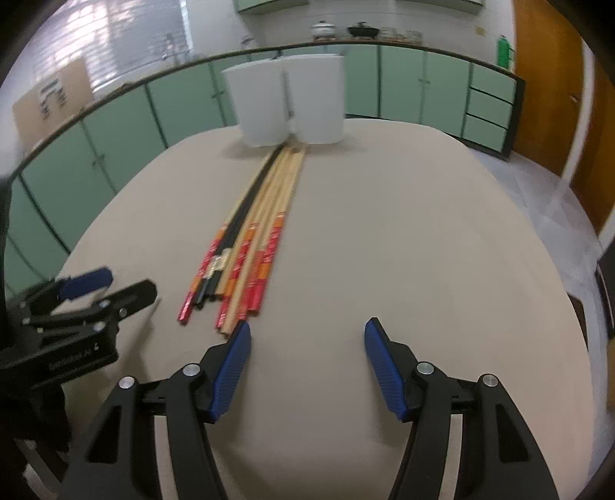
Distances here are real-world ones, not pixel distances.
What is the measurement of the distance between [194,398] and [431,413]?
0.07 metres

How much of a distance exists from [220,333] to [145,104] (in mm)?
1500

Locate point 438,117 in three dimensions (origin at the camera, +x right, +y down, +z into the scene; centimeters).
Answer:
(105.6, -115.7, 143.4)

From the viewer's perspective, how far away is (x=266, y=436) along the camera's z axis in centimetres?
8.5

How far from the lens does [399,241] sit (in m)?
0.15

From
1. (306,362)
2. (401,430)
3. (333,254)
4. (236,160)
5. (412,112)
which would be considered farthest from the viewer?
(412,112)

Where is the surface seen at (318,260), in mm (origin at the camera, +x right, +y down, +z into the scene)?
(7, 0, 151)

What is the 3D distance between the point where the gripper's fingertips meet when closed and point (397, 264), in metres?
0.07

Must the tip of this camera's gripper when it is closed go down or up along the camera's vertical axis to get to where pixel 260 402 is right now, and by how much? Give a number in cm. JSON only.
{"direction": "down", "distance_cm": 3.1}

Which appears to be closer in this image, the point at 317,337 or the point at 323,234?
the point at 317,337

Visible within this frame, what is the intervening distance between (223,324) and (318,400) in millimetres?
65

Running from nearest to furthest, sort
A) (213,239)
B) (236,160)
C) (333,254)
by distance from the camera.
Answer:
(333,254), (213,239), (236,160)

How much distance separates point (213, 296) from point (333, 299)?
73 millimetres

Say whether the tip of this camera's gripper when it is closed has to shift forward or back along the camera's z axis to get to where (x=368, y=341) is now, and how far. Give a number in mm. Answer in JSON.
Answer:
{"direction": "back", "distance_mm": 24}

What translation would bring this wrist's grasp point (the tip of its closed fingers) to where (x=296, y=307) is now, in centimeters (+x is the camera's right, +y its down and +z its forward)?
(-0.7, -1.0, 0.1)

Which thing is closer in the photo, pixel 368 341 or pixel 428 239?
pixel 368 341

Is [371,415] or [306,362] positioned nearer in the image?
[371,415]

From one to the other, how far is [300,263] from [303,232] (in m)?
0.03

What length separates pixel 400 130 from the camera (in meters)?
0.30

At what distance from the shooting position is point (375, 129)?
308 mm

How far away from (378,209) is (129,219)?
0.892ft

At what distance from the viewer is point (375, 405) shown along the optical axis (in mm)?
91

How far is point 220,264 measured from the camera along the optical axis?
0.493 ft

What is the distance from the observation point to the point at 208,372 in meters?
0.07

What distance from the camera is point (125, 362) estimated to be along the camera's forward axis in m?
0.11

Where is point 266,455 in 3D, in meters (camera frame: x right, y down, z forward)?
(-0.019, 0.088, 0.078)

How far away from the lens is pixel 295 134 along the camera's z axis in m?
0.28
